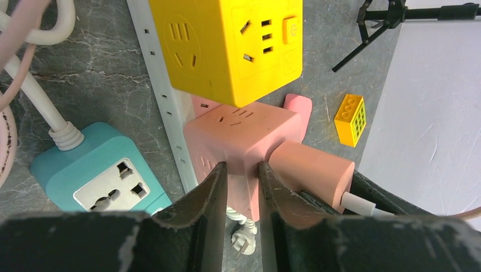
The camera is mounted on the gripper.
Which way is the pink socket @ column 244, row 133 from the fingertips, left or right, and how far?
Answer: Roughly 0.2 centimetres right.
